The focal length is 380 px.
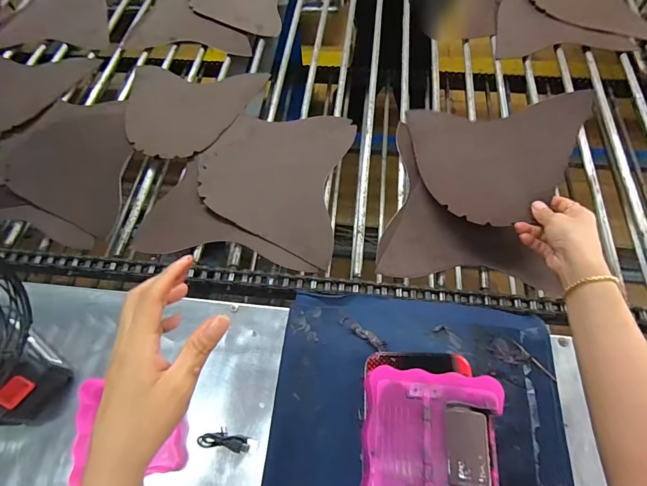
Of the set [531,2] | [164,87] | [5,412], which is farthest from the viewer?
[531,2]

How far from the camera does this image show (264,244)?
1.779 feet

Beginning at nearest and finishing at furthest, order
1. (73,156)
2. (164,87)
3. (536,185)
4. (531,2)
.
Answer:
1. (536,185)
2. (73,156)
3. (164,87)
4. (531,2)

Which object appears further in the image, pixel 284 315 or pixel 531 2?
pixel 531 2

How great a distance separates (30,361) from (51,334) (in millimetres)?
79

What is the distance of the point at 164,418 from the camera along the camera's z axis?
0.25m

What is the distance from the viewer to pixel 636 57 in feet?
2.26

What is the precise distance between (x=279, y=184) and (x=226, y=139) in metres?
0.13

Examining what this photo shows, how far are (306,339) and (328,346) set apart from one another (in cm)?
2.8

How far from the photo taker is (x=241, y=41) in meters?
0.77

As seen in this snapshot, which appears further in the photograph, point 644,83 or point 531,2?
point 531,2

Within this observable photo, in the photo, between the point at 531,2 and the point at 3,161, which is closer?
the point at 3,161

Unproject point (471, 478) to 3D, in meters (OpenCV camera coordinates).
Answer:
(0.109, 0.173, 0.279)

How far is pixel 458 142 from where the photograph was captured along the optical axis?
1.967 ft

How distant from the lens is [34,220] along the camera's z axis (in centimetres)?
56.5

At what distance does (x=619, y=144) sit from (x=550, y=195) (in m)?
0.22

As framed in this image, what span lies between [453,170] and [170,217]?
0.43 meters

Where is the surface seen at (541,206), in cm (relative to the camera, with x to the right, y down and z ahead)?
(28.6, -4.8, 49.9)

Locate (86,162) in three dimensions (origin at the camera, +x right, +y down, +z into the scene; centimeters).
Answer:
(-39.0, -13.2, 62.4)

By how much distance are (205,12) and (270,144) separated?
0.41 metres

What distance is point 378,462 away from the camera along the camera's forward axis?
0.942 ft

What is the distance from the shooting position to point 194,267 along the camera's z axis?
0.53 metres

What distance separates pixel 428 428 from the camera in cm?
29.4
